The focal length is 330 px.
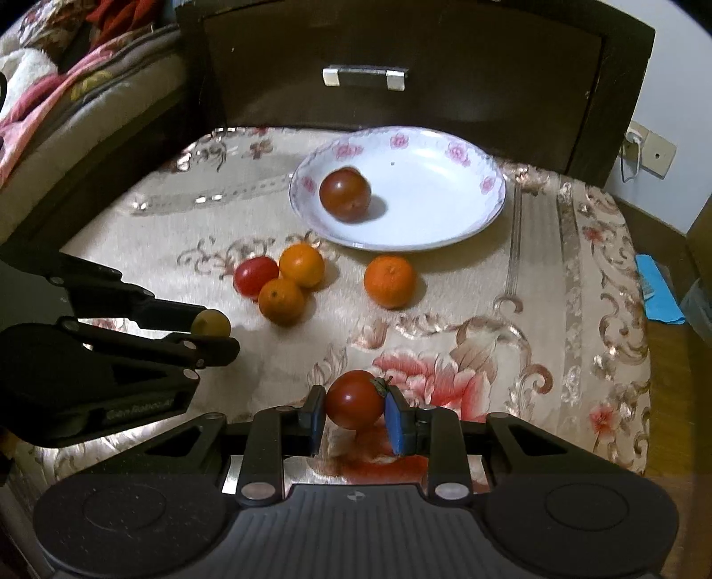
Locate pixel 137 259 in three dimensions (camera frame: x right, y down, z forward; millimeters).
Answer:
(-223, -55, 275)

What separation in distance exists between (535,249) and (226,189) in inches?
12.33

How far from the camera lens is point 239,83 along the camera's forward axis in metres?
0.336

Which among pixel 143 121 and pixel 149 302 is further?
pixel 143 121

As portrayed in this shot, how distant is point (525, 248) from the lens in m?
0.242

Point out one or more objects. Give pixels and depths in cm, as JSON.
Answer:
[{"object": "plate", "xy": [450, 222], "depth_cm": 25.4}, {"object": "dark red tomato", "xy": [355, 400], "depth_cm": 13.1}]

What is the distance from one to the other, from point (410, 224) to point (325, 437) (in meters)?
0.175

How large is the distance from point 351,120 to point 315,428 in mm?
355

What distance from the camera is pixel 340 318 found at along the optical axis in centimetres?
22.4

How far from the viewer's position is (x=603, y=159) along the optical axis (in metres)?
0.239

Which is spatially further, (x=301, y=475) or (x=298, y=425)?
(x=301, y=475)

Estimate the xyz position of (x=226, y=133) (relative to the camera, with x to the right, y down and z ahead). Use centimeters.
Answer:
(-18.7, -25.7, 39.0)

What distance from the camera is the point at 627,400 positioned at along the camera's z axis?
162 mm

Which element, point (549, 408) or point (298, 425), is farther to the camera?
point (549, 408)

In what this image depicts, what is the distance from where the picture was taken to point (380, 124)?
0.328 metres

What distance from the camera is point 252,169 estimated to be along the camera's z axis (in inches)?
13.35

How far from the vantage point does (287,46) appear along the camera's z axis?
0.275 meters

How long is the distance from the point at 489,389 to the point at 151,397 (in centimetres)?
17.7
